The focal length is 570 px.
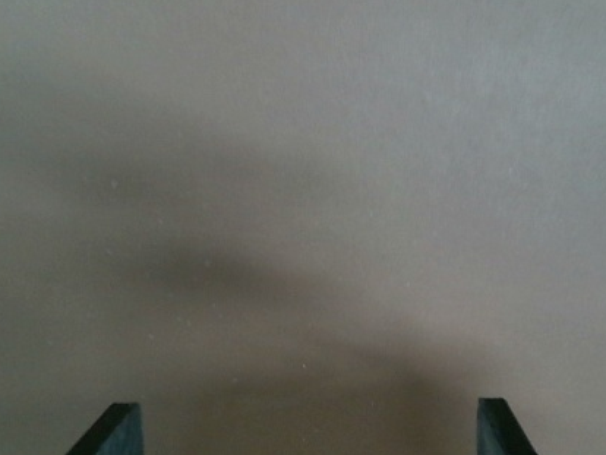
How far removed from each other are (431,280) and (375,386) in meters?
0.067

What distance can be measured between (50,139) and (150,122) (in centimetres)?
5.1

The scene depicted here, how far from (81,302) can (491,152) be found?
0.229 metres

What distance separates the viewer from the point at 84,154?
0.295 metres

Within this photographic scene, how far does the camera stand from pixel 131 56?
284mm

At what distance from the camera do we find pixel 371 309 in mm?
306

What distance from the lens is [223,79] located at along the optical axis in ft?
0.935

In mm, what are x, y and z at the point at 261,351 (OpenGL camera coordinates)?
(-22, -67, -313)

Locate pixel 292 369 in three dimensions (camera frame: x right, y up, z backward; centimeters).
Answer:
(-0.5, -7.7, -31.5)

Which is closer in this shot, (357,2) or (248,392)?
(357,2)

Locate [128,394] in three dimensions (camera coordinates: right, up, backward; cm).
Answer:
(-9.4, -9.0, -32.1)

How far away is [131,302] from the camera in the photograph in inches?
12.21

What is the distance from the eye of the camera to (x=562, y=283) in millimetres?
300

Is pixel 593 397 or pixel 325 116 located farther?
pixel 593 397

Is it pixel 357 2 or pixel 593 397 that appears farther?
pixel 593 397

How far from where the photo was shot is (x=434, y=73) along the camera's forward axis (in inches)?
11.04

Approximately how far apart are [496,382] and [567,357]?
42 mm

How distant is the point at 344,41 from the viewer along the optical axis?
279 mm

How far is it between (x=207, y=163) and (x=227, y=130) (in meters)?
0.020

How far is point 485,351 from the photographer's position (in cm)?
30.9

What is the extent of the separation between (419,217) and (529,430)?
140 mm
